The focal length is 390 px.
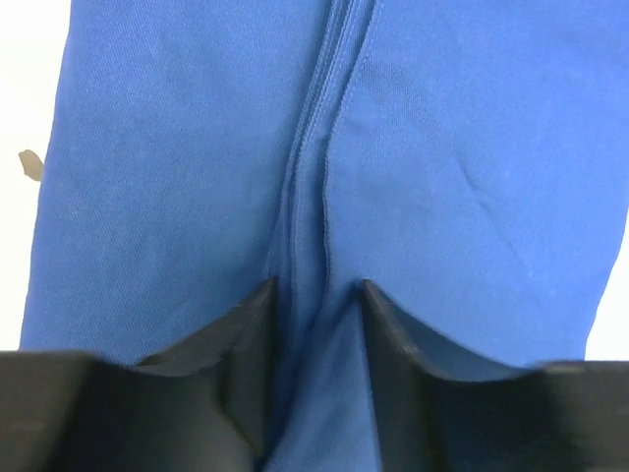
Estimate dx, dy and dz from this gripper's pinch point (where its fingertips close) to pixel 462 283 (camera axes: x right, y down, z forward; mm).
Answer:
(60, 0, 13)

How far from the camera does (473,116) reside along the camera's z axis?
0.148m

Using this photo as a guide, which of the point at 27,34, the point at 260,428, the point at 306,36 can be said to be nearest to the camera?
the point at 260,428

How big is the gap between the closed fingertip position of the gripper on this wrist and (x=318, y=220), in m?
0.029

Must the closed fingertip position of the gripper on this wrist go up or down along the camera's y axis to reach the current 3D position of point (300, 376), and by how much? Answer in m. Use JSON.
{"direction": "down", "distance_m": 0.031}

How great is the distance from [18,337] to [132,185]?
0.108 m

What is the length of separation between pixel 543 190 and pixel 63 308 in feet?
0.621

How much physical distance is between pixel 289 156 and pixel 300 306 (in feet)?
0.172

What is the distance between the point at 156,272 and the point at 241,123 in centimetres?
5.6

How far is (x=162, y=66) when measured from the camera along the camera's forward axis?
11.8 centimetres

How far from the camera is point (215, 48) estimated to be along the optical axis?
0.123m

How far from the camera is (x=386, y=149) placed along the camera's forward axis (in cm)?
13.9

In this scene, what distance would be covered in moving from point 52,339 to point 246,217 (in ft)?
0.233

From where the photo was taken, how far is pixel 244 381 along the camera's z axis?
8.3 cm

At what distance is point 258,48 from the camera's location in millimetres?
126

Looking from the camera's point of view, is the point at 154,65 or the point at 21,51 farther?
the point at 21,51

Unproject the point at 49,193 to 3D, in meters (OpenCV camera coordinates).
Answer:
(-0.083, -0.015, 0.116)

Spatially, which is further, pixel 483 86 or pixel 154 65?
pixel 483 86

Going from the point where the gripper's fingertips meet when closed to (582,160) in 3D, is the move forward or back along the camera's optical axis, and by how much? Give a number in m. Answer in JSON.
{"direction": "forward", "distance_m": 0.023}

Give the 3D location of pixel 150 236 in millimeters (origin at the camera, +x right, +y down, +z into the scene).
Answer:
(-55, -2, 123)

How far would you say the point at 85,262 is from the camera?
11.8 cm

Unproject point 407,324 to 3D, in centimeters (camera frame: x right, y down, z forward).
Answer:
(2.1, 2.1, 9.7)

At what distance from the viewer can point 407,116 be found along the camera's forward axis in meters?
0.139

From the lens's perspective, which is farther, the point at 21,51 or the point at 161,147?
the point at 21,51

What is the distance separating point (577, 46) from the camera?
0.510ft

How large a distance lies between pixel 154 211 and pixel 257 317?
0.051 metres

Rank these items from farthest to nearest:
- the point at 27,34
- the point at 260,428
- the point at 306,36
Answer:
the point at 27,34, the point at 306,36, the point at 260,428
